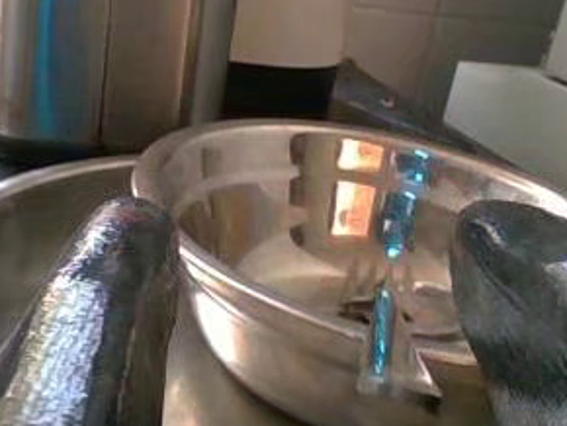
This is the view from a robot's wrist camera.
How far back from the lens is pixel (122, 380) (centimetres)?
It's roughly 6.3 centimetres from the lens.
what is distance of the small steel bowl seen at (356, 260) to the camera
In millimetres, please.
Maybe 254 millimetres.
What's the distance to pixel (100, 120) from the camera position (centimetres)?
Looks like 34.0 centimetres.
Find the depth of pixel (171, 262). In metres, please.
I'd say 0.086 metres.
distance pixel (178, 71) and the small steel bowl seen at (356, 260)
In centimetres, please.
Around 13.5 centimetres, point to point.
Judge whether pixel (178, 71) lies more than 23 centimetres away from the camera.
Yes
